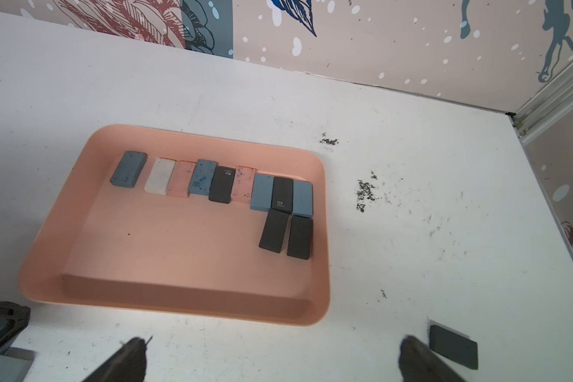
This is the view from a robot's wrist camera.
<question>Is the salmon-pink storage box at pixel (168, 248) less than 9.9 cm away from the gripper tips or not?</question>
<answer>No</answer>
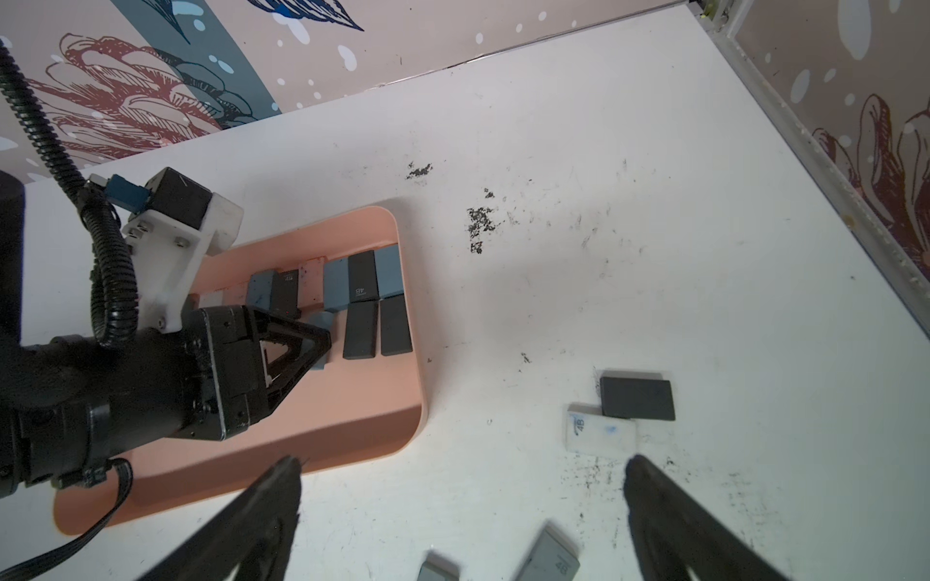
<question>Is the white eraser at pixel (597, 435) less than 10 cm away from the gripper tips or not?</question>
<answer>No</answer>
